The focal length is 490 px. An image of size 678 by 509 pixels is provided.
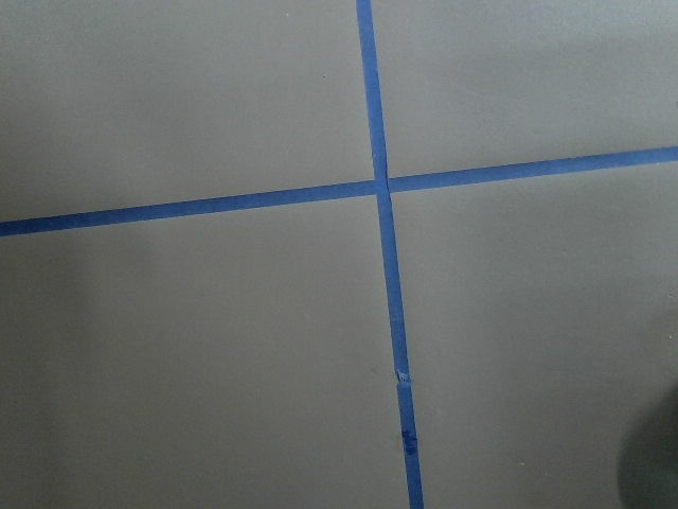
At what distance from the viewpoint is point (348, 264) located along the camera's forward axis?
1.110ft

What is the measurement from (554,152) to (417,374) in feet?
0.583

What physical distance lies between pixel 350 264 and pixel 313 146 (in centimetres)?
8.4

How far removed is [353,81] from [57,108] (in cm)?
20.3

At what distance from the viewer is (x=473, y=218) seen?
336mm

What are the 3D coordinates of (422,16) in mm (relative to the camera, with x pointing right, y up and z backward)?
(55, 162, -331)

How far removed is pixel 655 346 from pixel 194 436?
0.324 metres

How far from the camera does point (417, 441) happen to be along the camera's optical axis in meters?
0.342

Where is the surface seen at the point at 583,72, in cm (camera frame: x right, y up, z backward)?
(16.4, 12.4, -33.1)

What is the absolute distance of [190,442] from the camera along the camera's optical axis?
345 mm

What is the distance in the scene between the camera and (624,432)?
0.340m

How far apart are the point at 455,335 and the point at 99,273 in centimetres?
25.0

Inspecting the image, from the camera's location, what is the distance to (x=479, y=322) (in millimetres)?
339

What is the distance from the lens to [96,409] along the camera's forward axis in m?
0.345

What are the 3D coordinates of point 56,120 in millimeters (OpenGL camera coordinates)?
(-194, 94, -337)

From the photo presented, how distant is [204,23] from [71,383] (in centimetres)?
26.4

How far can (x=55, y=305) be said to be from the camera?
1.123ft

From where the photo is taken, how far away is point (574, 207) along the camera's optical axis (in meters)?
0.334
